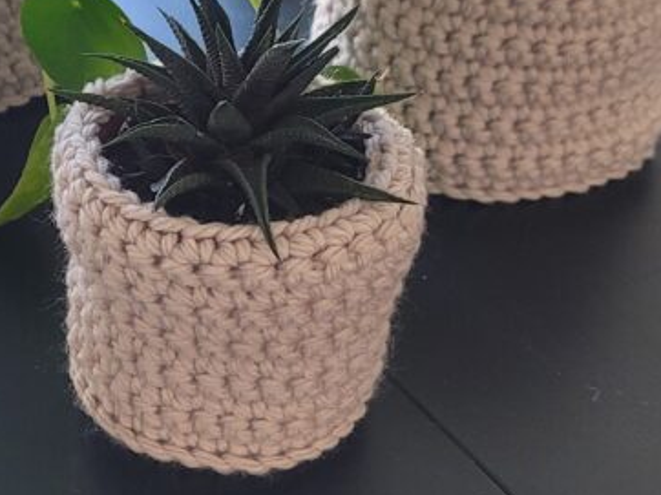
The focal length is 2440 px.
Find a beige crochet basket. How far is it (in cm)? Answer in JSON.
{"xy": [229, 309], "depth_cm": 69.2}
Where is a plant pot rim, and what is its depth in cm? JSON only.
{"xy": [289, 232], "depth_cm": 68.9}
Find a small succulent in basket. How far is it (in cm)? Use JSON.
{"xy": [241, 115], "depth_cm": 70.7}
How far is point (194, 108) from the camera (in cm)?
71.8
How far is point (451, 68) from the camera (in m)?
0.823
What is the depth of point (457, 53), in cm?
82.0
